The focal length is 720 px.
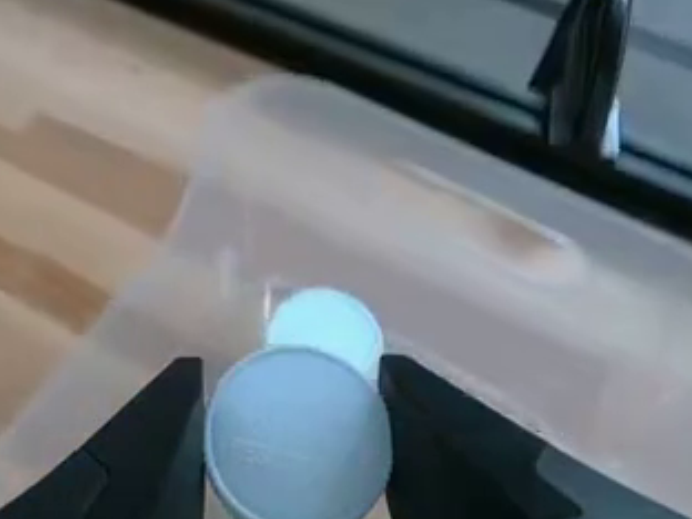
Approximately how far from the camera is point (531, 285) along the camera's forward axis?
0.865ft

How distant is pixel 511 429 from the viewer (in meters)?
0.083

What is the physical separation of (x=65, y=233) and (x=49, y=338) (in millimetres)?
40

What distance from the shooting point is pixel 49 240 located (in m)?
0.238

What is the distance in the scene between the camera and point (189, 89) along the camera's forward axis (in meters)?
0.283

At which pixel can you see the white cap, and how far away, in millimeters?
(298, 446), 91 millimeters

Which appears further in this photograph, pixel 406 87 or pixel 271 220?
pixel 406 87

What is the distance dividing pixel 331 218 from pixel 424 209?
0.035 m

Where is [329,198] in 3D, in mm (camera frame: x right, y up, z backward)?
(-7, 22, -268)

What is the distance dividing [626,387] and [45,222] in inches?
8.03

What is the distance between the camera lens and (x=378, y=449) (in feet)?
0.304

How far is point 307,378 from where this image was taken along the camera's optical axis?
0.094 metres

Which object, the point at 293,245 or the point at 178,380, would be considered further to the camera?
the point at 293,245

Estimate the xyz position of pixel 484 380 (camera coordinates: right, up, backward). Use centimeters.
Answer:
(4.4, -3.9, -24.1)

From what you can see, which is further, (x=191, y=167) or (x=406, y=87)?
(x=406, y=87)

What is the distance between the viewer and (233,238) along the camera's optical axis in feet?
0.824

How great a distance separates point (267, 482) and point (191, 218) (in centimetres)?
17.5

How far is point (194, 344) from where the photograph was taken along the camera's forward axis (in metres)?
0.228
